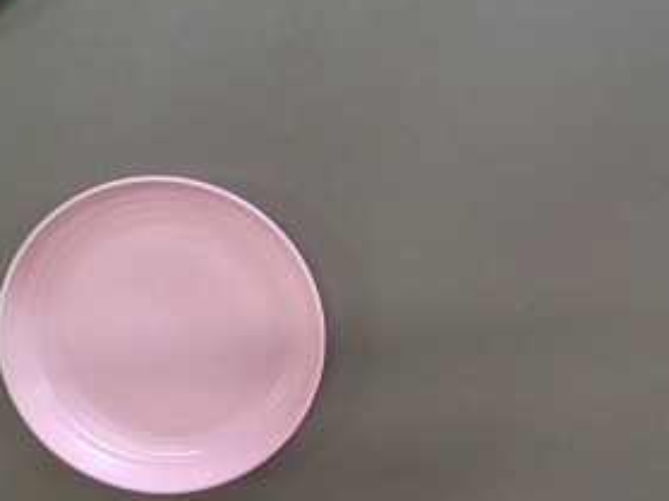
distance point (58, 137) and point (511, 288)
[mm] Estimated: 295 millimetres.
Give me the range from the camera to point (341, 423). [mm] It's 601 millimetres away.
How far back from the lens is the pink plate near (157, 336) in mm? The pink plate near (157, 336) sits about 589 millimetres away.
What's the distance between point (375, 154) and the pink plate near (157, 336) in mm? Around 178 millimetres, point to point.
Tell me the distance from the viewpoint to point (511, 288). [mm] It's about 589 millimetres away.
